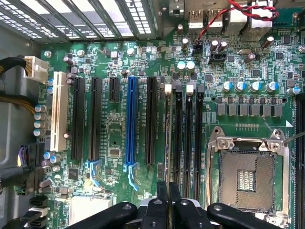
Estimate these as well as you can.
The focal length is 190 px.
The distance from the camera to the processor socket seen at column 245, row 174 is 0.183 meters.
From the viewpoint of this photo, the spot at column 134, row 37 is 0.200 meters away.
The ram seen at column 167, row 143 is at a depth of 0.194 meters.
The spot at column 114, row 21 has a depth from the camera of 0.172 meters.
